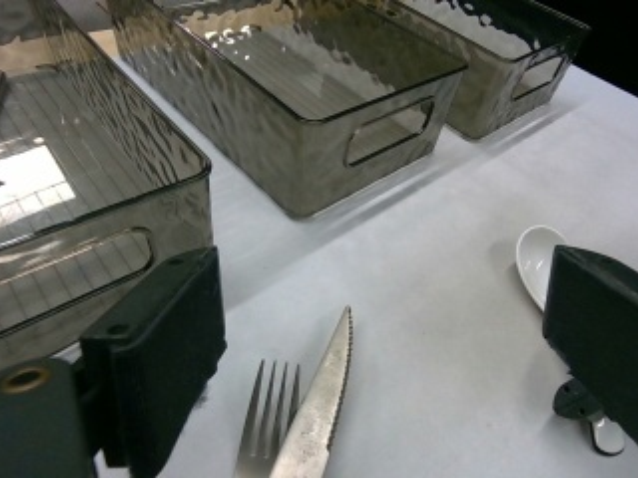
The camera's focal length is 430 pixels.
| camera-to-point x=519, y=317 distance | 252 mm |
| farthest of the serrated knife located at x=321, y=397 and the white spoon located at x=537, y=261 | the white spoon |
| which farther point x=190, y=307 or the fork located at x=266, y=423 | the fork located at x=266, y=423 |
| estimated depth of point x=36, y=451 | 51 mm |
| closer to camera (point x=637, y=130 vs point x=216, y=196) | point x=216, y=196 |
